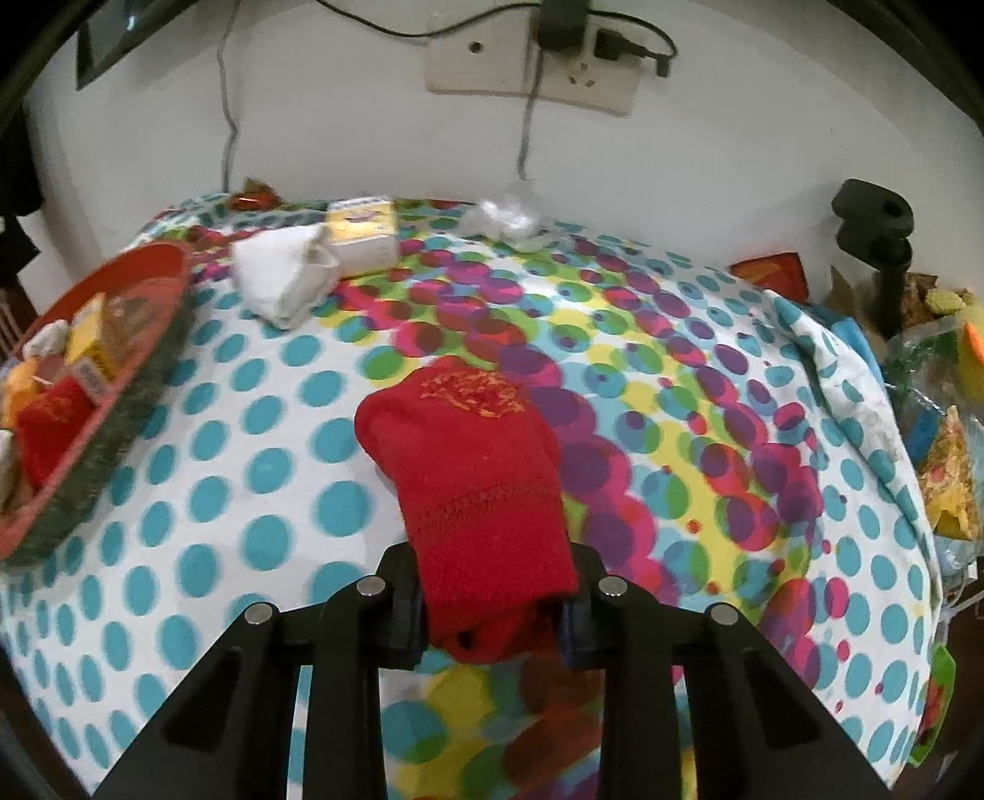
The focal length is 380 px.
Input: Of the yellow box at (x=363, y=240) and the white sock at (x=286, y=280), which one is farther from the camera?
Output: yellow box
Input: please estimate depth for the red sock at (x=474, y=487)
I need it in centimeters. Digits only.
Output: 9.0
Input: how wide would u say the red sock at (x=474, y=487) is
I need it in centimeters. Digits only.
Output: 4.1
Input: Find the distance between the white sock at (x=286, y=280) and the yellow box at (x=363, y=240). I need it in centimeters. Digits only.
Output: 6.2
